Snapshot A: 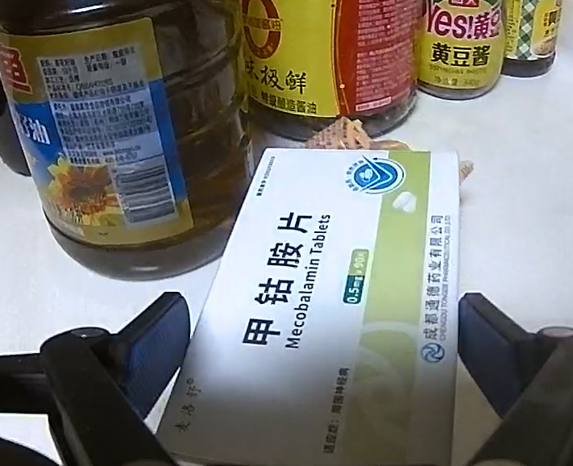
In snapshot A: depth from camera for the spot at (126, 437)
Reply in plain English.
In camera coordinates, the spot at (126, 437) has a depth of 7.3 cm.
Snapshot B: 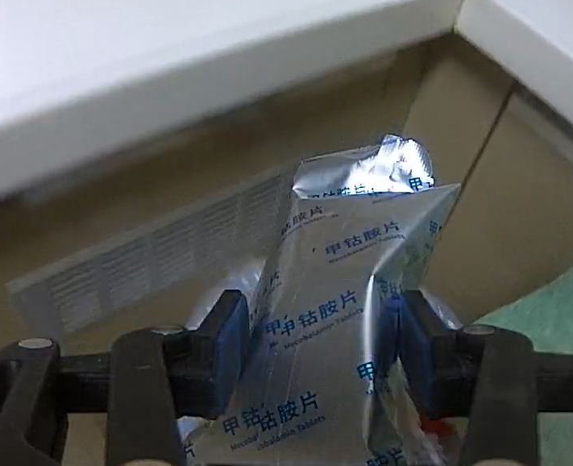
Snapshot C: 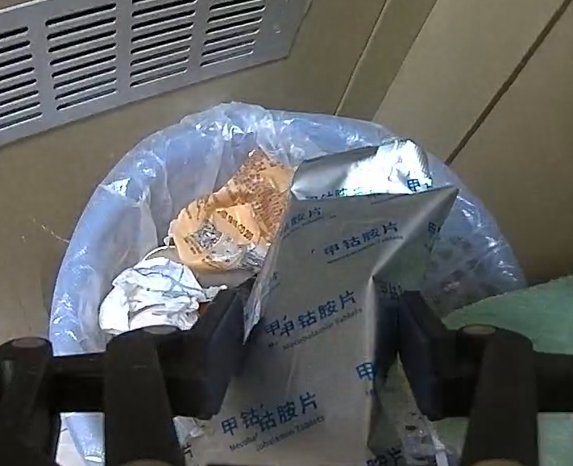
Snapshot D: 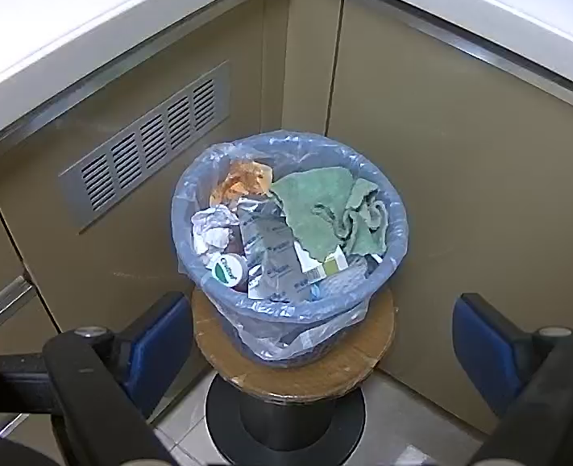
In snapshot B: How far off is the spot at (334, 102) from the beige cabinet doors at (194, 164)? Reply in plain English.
A straight line from the beige cabinet doors at (194, 164) to the spot at (334, 102) would be 10.8 cm long.
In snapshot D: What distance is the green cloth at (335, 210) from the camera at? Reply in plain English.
The green cloth at (335, 210) has a depth from the camera of 64.6 cm.
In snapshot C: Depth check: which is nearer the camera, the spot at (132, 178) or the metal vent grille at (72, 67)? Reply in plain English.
Of the two, the spot at (132, 178) and the metal vent grille at (72, 67), the one nearest the camera is the metal vent grille at (72, 67).
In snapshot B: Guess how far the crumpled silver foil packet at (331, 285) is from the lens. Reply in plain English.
The crumpled silver foil packet at (331, 285) lies at roughly 14.8 cm from the camera.
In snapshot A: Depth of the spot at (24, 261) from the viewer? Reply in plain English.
The estimated depth of the spot at (24, 261) from the camera is 29.3 cm.
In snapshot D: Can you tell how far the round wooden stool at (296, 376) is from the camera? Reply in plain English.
Relative to the camera, the round wooden stool at (296, 376) sits at a depth of 73.9 cm.
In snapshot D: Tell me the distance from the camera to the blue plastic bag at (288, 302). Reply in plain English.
Along the camera's viewing axis, the blue plastic bag at (288, 302) is 57.0 cm out.
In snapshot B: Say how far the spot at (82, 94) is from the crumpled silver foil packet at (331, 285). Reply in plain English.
Straight-line distance, the spot at (82, 94) to the crumpled silver foil packet at (331, 285): 14.6 cm.
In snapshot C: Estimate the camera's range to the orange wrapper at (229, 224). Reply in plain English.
The depth of the orange wrapper at (229, 224) is 29.9 cm.
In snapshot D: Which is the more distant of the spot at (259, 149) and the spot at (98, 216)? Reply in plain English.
Ranking the spot at (259, 149) and the spot at (98, 216) by depth, the farther comes out as the spot at (259, 149).
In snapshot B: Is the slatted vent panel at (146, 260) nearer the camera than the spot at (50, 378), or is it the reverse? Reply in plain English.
Looking at the slatted vent panel at (146, 260) and the spot at (50, 378), the camera sits closer to the spot at (50, 378).
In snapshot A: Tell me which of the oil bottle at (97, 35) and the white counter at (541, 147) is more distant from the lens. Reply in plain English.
For the oil bottle at (97, 35) versus the white counter at (541, 147), the deeper object is the white counter.
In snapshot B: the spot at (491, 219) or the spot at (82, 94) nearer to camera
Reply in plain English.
When the spot at (491, 219) and the spot at (82, 94) are compared by distance to the camera, the closer is the spot at (82, 94).
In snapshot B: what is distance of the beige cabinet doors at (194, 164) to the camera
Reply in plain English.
The camera is separated from the beige cabinet doors at (194, 164) by 35.2 cm.
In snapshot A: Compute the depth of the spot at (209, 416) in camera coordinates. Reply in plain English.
The depth at the spot at (209, 416) is 13.3 cm.
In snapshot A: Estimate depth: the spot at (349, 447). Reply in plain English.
The camera sees the spot at (349, 447) at a depth of 12.4 cm.
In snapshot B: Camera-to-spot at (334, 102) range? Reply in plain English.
In camera coordinates, the spot at (334, 102) has a depth of 39.8 cm.
